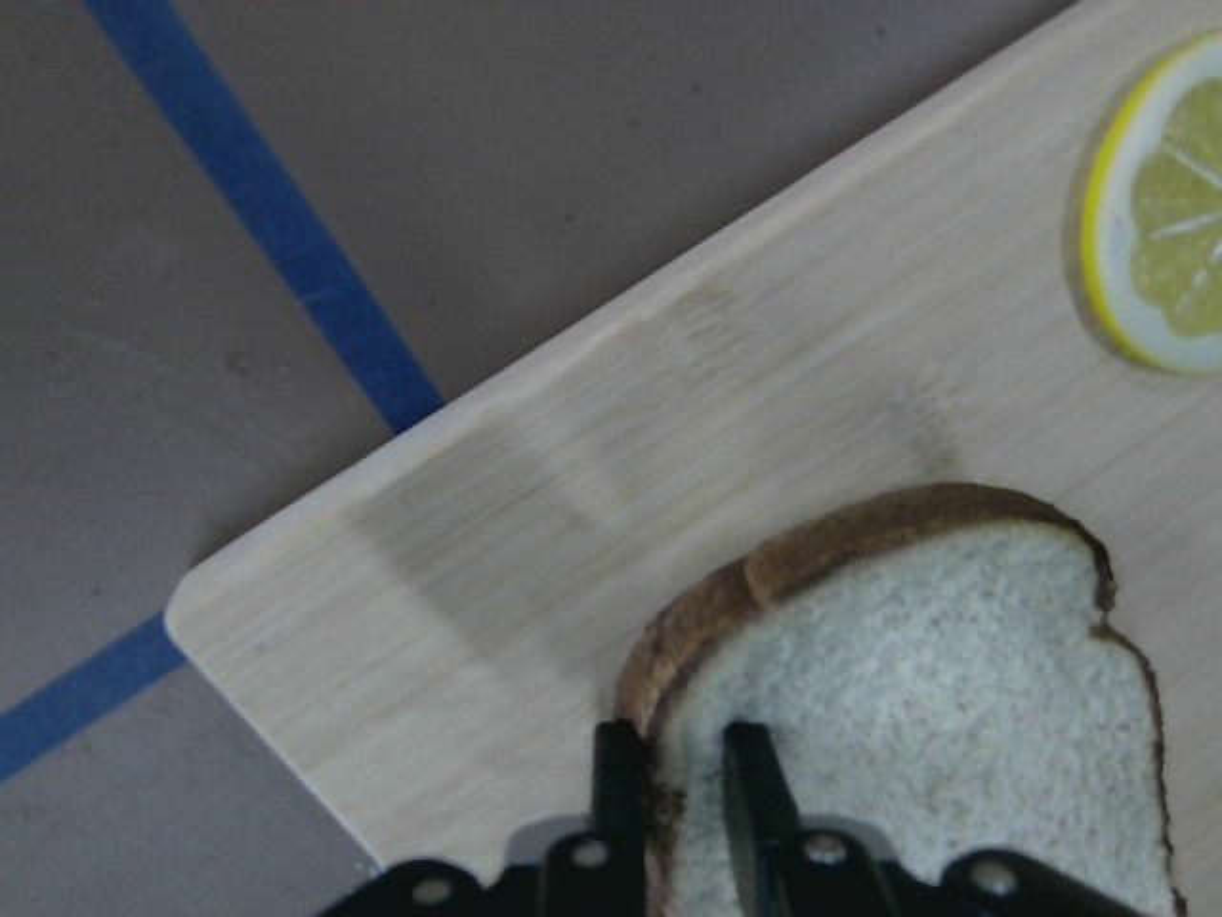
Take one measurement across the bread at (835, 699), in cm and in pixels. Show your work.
Real span ≈ 9.8 cm
Endpoints: (617, 701), (1156, 698)
Apparent span = √((1156 - 617)² + (701 - 698)²) = 539 px
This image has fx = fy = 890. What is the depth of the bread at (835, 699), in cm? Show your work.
Distance from the camera = focal length · real span / apparent span = 890 · 9.8 / 539 = 16.2 cm
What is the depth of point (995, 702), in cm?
15.1
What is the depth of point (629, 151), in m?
0.144
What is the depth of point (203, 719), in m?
0.154
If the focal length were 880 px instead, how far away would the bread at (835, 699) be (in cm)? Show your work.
Distance from the camera = focal length · real span / apparent span = 880 · 9.8 / 539 = 16.0 cm
